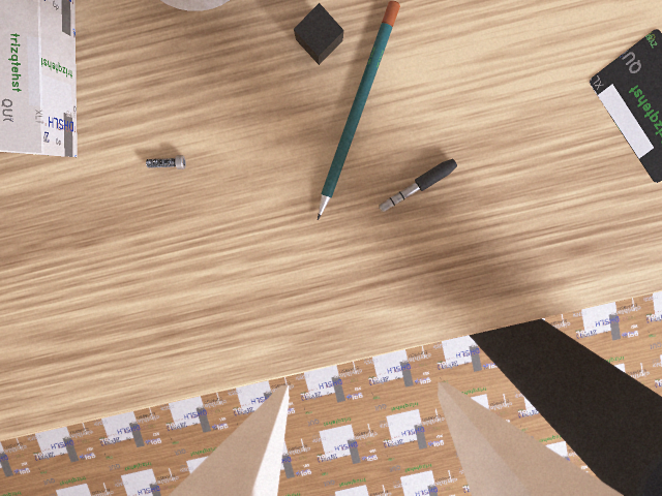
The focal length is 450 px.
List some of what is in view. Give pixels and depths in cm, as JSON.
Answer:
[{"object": "card", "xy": [636, 99], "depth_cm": 29.5}, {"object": "block", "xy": [319, 33], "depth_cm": 26.7}, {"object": "bolt", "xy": [167, 162], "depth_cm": 29.2}, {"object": "pen", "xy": [359, 103], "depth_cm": 28.7}, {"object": "box", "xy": [37, 78], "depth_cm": 25.5}, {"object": "plug", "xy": [420, 183], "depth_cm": 29.3}]

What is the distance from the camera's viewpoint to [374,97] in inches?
11.56

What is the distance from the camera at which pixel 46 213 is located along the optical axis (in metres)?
0.303

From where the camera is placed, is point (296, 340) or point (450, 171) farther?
point (296, 340)

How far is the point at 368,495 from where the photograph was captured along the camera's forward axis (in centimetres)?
120.6

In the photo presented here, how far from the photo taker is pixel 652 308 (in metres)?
1.133

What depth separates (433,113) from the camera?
296mm

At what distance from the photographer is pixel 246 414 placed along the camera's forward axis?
1.166 m

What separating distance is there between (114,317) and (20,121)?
5.43 inches

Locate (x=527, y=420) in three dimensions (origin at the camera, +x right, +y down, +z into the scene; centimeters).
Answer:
(51.8, 45.5, 117.7)

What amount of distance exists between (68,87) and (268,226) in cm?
15.3

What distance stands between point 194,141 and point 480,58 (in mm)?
195

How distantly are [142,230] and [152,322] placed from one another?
0.216 ft

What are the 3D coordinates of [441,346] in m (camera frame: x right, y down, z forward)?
(0.283, 0.253, 1.143)

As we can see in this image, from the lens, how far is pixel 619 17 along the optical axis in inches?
11.32

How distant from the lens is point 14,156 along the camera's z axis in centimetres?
29.7
